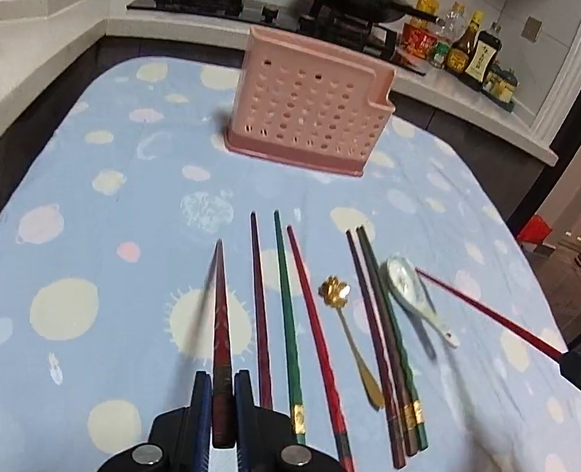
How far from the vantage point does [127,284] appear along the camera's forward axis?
0.260 metres

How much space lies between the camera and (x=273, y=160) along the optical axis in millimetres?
449

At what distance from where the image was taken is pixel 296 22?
89.1 cm

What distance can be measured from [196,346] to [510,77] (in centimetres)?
137.6

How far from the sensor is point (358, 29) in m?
0.981

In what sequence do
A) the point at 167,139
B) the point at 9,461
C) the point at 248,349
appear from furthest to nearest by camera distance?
the point at 167,139
the point at 248,349
the point at 9,461

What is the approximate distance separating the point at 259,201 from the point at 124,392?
233 millimetres

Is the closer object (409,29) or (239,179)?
(239,179)

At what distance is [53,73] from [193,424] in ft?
1.790

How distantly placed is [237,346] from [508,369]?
29.3 cm

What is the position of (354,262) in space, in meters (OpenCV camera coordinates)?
(0.063, 0.024, 0.364)

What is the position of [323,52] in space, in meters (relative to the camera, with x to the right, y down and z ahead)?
(0.048, -0.224, 0.423)

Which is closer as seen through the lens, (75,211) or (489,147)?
(75,211)

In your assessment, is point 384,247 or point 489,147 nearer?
point 384,247

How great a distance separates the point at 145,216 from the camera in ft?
1.028

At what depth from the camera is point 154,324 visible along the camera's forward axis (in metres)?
0.245

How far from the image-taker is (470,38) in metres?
1.105

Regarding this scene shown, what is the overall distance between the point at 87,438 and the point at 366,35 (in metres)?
1.139

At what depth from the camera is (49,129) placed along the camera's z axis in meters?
0.442

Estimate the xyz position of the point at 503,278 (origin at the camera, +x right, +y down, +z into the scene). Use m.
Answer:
(0.293, 0.047, 0.454)

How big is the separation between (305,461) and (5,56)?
0.610 metres

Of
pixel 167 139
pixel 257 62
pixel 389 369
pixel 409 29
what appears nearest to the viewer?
pixel 389 369

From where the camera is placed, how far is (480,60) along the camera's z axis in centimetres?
107.6
